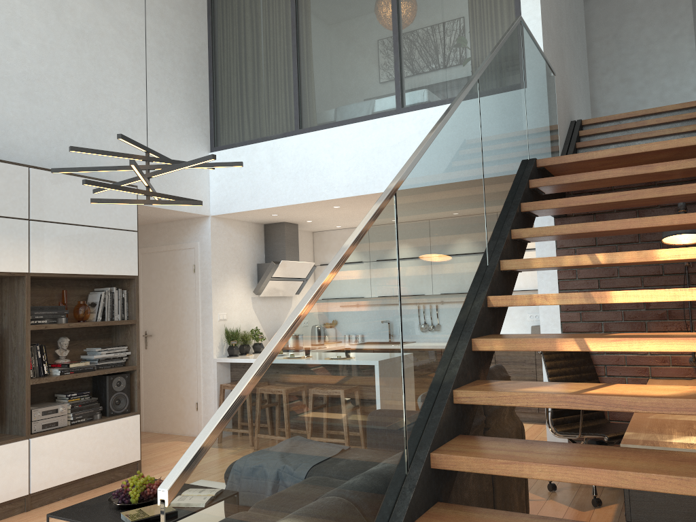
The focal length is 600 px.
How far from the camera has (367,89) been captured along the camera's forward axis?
576 centimetres

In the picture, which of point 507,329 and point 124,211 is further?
point 507,329

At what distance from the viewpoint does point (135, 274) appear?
206 inches

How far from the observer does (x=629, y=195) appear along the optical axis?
3146 mm

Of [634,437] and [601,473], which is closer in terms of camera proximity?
[601,473]

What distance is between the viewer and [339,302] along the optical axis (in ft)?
5.45

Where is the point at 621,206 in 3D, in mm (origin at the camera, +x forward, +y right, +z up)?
(3377, 1533, 303)

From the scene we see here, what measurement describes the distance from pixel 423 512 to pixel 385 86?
176 inches

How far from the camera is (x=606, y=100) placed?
8.49 metres

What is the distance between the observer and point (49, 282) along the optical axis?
192 inches

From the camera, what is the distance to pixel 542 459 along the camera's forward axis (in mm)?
1894

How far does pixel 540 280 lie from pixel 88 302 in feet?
12.3

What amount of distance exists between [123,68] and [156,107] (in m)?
0.48

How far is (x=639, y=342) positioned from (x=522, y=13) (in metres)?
3.70

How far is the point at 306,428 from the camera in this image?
4.85 feet

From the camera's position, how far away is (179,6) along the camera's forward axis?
641cm

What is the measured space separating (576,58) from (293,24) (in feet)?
10.3

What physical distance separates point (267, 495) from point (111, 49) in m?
5.32

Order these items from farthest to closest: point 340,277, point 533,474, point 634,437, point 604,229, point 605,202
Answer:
1. point 605,202
2. point 604,229
3. point 634,437
4. point 533,474
5. point 340,277

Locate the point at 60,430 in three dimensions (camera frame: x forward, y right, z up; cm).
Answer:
(453, -216, -127)

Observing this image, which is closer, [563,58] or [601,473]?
[601,473]

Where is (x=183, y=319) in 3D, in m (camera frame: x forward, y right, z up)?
(6.74, -1.84, -0.66)

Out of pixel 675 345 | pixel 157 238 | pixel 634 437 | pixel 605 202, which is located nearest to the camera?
pixel 675 345
